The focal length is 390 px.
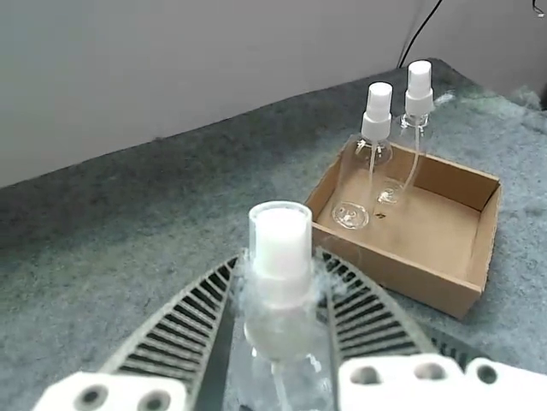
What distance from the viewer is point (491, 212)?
1.184ft

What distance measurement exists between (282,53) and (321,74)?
0.086 metres

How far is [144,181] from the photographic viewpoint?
0.424 metres

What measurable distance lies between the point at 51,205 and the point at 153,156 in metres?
0.119

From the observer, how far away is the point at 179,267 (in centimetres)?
34.4

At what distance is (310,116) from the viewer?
0.530 m

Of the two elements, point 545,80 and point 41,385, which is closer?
point 41,385

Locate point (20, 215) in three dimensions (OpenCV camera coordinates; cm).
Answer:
(-25.0, 1.0, 38.2)

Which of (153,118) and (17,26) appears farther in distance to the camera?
(153,118)

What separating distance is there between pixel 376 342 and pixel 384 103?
23.8cm

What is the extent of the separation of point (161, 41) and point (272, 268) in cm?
37.6

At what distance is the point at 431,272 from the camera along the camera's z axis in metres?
0.292

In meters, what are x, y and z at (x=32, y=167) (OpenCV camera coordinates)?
(-0.253, -0.040, 0.407)

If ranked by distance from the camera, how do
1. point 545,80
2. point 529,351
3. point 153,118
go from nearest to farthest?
point 529,351, point 153,118, point 545,80

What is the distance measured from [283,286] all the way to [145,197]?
0.331m

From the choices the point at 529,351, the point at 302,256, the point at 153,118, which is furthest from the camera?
the point at 153,118

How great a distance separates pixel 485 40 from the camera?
2.347 feet

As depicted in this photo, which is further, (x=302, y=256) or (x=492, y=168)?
(x=492, y=168)

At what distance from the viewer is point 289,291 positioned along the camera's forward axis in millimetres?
107

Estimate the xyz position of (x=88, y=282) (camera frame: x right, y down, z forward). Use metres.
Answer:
(-0.158, 0.065, 0.330)

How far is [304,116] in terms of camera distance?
52.9 cm

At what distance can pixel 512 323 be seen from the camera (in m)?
0.315

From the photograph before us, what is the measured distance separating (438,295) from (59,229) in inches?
13.54
